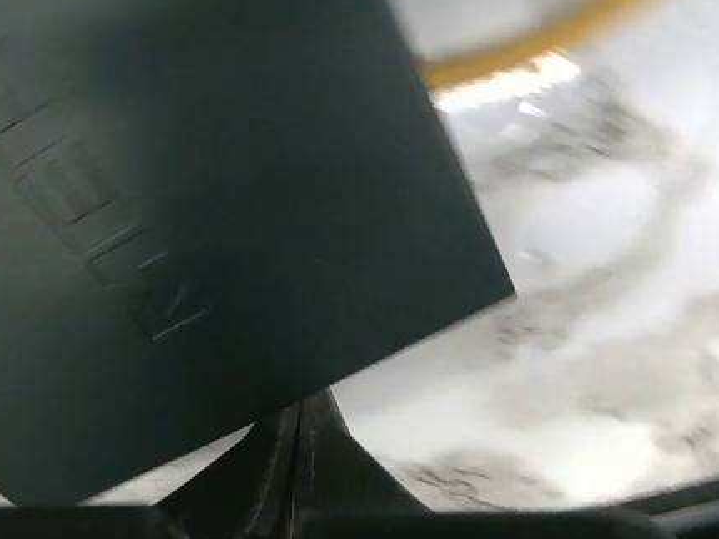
What's the as-the-crow-flies distance from the surface at (444,201) to the surface at (643,104) in cm? About 5.8 centimeters
Would you say the surface at (629,196) is behind the surface at (364,5), depth-wise, from the camera's view? Yes or no? Yes
How far is the surface at (326,458) from where the picture was taken in cm? About 9.4 centimeters
closer to camera: the surface at (643,104) or the surface at (287,167)? The surface at (287,167)
The surface at (311,212) closer than 7.4 centimeters to the lens? Yes or no? No
How far would I have to move to get from the surface at (287,167) to the surface at (311,212) in a straight line in cm? About 0.8 centimeters
Is the surface at (444,201) at less than 7 centimeters from the camera? Yes or no? No
